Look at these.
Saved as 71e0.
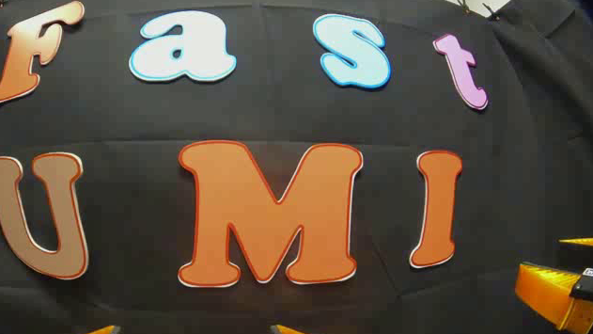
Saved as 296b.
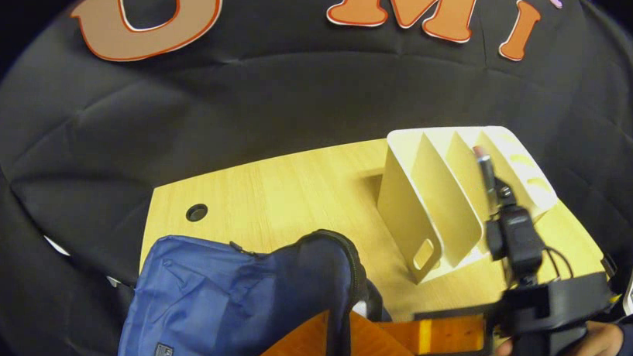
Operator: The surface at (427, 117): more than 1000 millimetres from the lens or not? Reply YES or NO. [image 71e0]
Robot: NO
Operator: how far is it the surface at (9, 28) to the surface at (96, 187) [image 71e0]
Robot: Approx. 650 millimetres
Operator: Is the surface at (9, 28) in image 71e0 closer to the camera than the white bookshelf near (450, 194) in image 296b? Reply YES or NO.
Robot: NO
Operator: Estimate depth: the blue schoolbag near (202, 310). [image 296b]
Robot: Approx. 275 millimetres
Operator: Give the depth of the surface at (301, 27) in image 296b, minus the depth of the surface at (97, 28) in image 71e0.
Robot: -170 millimetres
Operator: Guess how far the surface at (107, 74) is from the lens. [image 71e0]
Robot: Approx. 547 millimetres
